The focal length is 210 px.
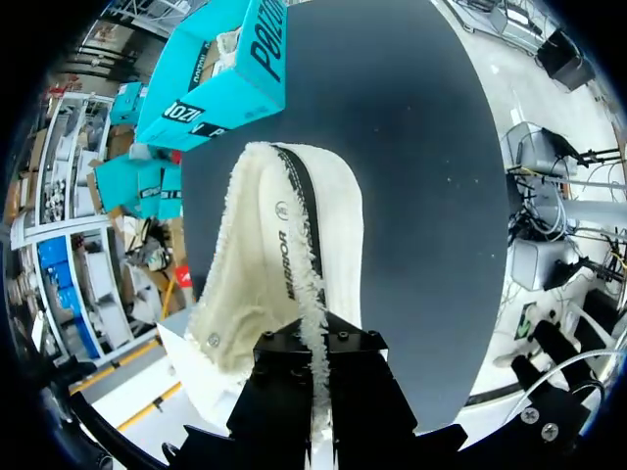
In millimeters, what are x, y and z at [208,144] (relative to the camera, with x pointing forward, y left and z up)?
(381, 250, 217)

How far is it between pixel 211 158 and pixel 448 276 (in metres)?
0.512

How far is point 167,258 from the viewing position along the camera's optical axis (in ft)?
4.553

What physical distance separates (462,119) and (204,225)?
549 millimetres

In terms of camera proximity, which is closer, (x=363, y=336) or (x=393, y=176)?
(x=363, y=336)

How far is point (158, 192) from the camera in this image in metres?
1.038

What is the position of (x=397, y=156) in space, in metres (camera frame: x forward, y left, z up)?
(0.282, -0.119, 0.129)

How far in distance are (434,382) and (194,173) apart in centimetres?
70.6

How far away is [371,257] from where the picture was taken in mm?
316

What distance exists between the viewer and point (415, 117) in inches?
10.31

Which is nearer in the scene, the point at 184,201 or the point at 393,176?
the point at 393,176

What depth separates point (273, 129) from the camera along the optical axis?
1.092 ft

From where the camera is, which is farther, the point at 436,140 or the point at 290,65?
the point at 290,65

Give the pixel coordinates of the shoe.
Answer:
(295, 246)

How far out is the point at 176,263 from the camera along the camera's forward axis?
4.671 ft

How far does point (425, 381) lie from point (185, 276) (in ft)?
5.033

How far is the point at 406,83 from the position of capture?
254 mm

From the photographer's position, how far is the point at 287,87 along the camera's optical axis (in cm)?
31.3
